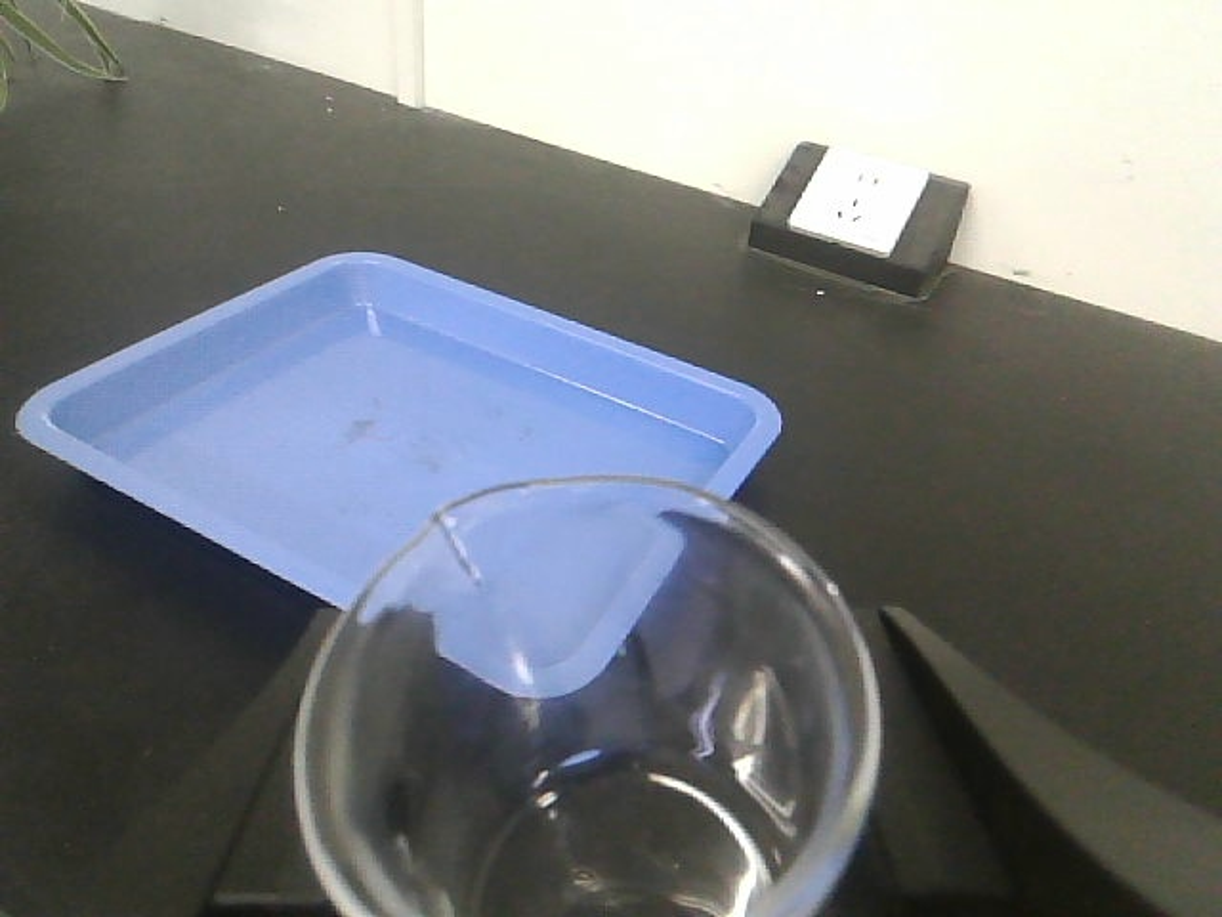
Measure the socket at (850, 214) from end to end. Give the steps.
Real size ≈ 15.1 cm
Endpoints: (770, 191), (951, 243)
Apparent size = sqrt((951 - 770)^2 + (243 - 191)^2) = 188 px
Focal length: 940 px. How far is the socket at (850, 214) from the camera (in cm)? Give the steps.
Depth = focal length * real size / apparent size = 940 * 15.1 / 188 = 75.5 cm
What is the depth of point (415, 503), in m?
0.480
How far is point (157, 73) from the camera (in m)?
1.032
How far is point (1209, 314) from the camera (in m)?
0.721
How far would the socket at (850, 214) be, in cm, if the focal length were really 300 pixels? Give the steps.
Depth = focal length * real size / apparent size = 300 * 15.1 / 188 = 24.1 cm
